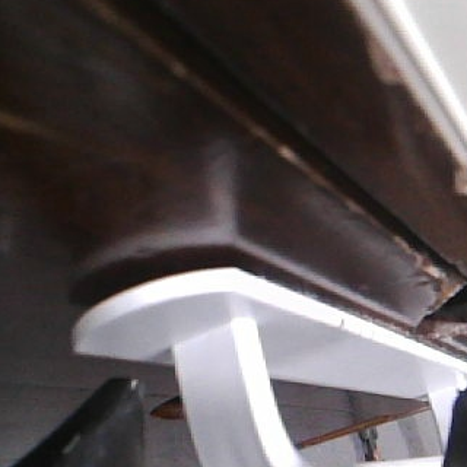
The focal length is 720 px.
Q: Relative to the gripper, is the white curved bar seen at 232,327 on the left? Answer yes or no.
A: yes
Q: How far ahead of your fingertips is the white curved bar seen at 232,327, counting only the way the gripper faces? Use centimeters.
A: 0.9cm
